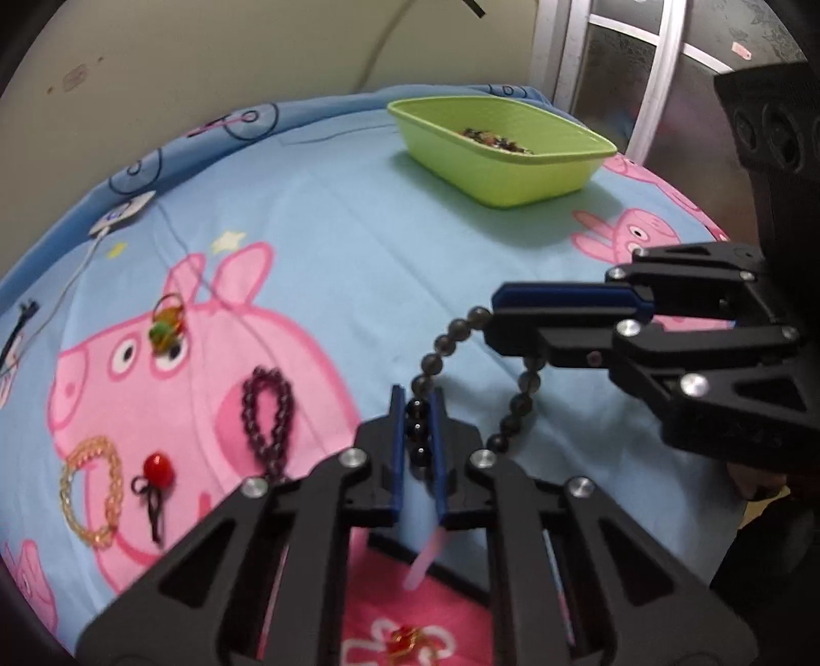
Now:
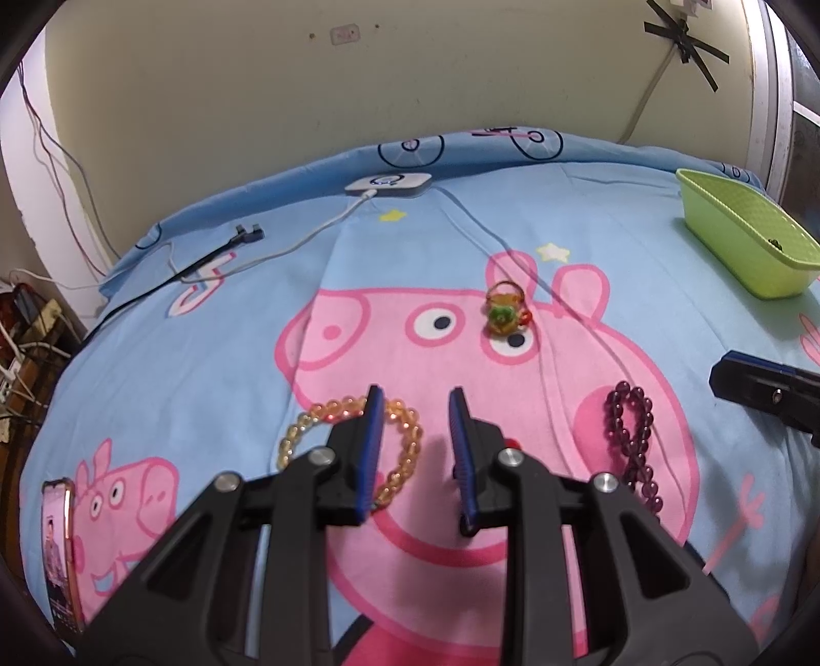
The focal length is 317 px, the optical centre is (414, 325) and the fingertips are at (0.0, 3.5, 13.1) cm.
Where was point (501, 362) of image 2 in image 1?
[162, 378]
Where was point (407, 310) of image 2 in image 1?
[109, 350]
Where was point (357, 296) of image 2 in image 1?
[82, 348]
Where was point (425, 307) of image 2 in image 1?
[119, 342]
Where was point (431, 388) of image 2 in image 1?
[121, 418]
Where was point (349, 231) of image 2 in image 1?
[85, 280]
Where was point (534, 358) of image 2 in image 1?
[186, 365]
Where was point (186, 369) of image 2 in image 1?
out of view
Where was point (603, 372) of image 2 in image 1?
[246, 360]
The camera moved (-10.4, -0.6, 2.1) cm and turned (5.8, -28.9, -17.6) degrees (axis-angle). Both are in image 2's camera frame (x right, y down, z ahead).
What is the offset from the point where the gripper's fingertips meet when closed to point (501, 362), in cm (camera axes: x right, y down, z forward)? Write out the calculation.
Same point in image 1: (162, 378)
Lens distortion: too large to triangulate
Estimated depth ≈ 15.3 cm
Right of the camera ≈ 4.3 cm
Down from the camera ≈ 1.9 cm
Offset = (right, down, depth) - fingertips = (4.3, 1.9, 15.3) - (0.0, 3.5, 13.1) = (4.3, -1.6, 2.2) cm
Would the fingertips close on that exact spot? no
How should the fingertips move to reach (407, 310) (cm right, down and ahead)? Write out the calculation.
Same point in image 1: (109, 350)
Lens distortion: too large to triangulate
Estimated depth ≈ 19.0 cm
Right of the camera = (x - centre x) * depth / focal length = (407 - 414) * 19.0 / 317 = -0.4 cm
Down from the camera = (y - centre y) * depth / focal length = (310 - 325) * 19.0 / 317 = -0.9 cm
Offset = (right, down, depth) - fingertips = (-0.4, -0.9, 19.0) - (0.0, 3.5, 13.1) = (-0.4, -4.4, 5.9) cm
Would the fingertips close on that exact spot? no
